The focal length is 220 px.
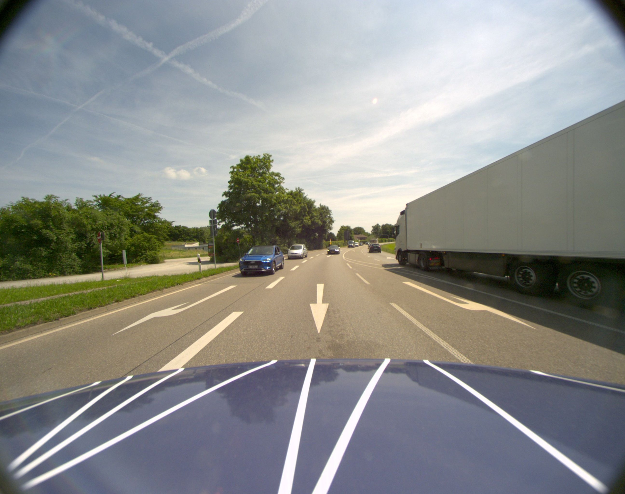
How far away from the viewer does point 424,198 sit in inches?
449

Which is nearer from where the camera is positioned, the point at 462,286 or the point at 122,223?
the point at 462,286

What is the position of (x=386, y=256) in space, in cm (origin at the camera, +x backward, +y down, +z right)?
(-2610, 81, 860)

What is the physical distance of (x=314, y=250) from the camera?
160ft

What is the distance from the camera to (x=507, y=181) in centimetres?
634

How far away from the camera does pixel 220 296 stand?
25.3ft

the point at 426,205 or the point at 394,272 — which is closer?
the point at 426,205

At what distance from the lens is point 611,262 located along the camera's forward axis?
4.15 meters

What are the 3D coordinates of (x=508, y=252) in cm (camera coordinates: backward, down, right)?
(-641, 10, 568)

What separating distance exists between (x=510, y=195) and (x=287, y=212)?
2934 cm

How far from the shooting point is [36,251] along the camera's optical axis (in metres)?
15.1

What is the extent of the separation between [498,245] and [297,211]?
31448mm

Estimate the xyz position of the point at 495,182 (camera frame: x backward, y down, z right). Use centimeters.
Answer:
(-677, -205, 562)

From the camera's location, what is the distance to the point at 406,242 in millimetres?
14145

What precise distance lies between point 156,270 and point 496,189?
78.3 feet

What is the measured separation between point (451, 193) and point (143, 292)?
1211 centimetres

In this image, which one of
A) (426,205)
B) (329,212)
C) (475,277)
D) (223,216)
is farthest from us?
(329,212)

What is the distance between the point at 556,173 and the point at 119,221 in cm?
2673

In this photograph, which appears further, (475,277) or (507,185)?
(475,277)

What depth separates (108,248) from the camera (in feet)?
60.3

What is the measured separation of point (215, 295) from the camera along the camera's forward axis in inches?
313

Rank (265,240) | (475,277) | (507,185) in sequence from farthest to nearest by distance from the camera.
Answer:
(265,240)
(475,277)
(507,185)

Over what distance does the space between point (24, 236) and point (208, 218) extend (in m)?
12.5
